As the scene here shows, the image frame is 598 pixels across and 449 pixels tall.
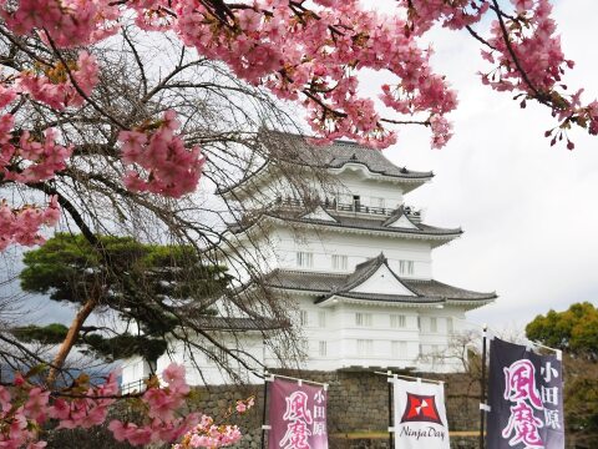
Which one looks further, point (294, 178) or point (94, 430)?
point (94, 430)

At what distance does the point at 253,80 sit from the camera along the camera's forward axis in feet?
8.53

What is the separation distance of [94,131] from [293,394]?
527cm

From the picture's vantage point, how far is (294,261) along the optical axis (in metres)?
22.7

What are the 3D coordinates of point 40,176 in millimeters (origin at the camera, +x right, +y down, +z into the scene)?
(-953, -177, 2423)

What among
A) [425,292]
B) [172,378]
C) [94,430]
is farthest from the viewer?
[425,292]

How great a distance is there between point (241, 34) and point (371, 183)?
919 inches

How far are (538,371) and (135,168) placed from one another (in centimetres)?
608

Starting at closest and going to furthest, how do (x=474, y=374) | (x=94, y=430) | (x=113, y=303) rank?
1. (x=113, y=303)
2. (x=94, y=430)
3. (x=474, y=374)

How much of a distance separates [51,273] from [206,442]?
6.55 metres

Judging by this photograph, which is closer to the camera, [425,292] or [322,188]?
[322,188]

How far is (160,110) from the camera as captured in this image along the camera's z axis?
11.6 ft

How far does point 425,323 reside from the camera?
23806 millimetres

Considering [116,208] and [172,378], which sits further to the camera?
[116,208]

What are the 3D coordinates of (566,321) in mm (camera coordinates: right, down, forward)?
(9277, 3353, 23097)

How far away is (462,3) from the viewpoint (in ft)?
6.59

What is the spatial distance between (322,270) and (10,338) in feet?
64.4

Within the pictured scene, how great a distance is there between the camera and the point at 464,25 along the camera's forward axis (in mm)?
2157

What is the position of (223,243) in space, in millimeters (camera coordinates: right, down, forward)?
(-508, 130, 4442)

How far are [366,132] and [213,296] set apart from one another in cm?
128

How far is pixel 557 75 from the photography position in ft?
7.76

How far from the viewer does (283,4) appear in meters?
2.42

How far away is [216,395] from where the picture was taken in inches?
753
